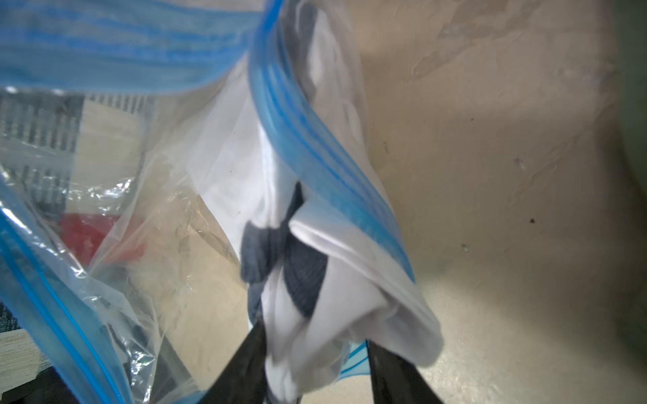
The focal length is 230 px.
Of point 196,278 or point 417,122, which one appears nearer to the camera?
point 417,122

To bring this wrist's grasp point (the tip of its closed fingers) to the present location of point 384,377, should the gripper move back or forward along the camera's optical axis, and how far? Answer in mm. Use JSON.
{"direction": "back", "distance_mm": 24}

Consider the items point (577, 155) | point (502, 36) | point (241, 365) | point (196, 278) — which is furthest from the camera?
point (196, 278)

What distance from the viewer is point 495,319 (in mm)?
127

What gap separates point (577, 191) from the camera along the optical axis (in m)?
0.114

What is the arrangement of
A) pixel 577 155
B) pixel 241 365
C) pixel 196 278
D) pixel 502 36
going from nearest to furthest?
pixel 241 365 < pixel 577 155 < pixel 502 36 < pixel 196 278

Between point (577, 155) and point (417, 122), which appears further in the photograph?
point (417, 122)

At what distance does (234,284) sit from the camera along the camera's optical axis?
0.271 metres

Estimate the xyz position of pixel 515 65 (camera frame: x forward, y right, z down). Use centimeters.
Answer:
(13.3, 11.5, -7.4)

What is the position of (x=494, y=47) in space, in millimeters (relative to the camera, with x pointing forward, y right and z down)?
(140, 108, -88)

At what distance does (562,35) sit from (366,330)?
176mm

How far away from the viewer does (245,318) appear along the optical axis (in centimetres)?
25.4

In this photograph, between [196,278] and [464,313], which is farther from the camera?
[196,278]

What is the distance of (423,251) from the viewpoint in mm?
153

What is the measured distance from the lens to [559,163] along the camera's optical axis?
0.390ft

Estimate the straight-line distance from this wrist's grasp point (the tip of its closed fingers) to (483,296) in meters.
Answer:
0.101

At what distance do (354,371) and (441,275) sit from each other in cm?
9.5

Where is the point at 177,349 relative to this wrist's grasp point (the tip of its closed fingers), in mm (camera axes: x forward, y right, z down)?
(244, -215, 159)

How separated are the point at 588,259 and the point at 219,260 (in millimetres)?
320

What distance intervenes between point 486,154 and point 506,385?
0.120 metres

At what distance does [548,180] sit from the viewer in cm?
12.0

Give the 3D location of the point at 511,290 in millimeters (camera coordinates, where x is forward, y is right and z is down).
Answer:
(125, 105, 46)

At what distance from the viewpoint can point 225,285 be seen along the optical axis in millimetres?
281

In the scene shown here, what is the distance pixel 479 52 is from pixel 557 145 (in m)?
0.070

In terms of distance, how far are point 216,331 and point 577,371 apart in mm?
316

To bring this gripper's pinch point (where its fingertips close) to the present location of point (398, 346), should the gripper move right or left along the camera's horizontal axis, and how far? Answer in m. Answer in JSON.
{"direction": "right", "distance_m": 0.025}

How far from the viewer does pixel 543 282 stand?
4.63 inches
